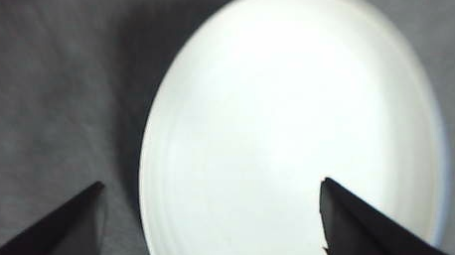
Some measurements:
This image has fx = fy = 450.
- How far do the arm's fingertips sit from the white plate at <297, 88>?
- approximately 172 millimeters
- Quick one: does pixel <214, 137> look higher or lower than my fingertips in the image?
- higher
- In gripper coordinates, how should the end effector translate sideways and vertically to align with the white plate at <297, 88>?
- 51 millimeters to the right and 31 millimeters down
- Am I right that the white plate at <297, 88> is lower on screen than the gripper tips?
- no
